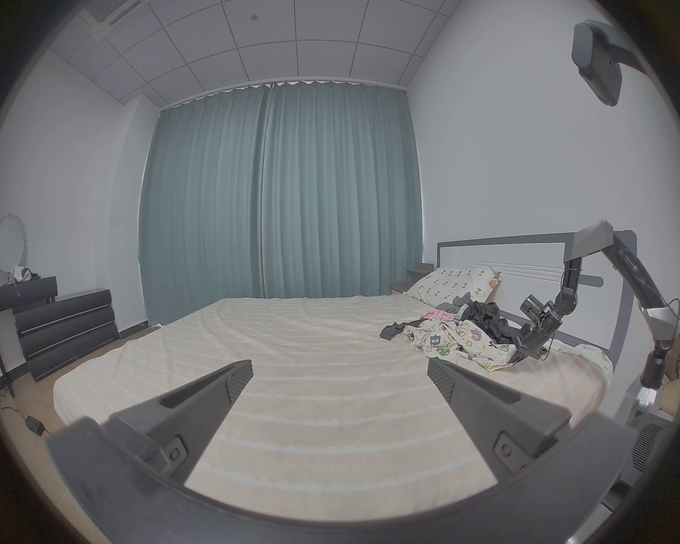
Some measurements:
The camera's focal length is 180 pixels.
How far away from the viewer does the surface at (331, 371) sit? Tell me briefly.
Around 53 cm.
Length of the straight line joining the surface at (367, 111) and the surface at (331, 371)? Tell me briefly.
Somewhere around 248 cm.
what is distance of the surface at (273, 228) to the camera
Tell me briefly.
171 cm or so.
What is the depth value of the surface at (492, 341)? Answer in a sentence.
I'd say 51 cm.
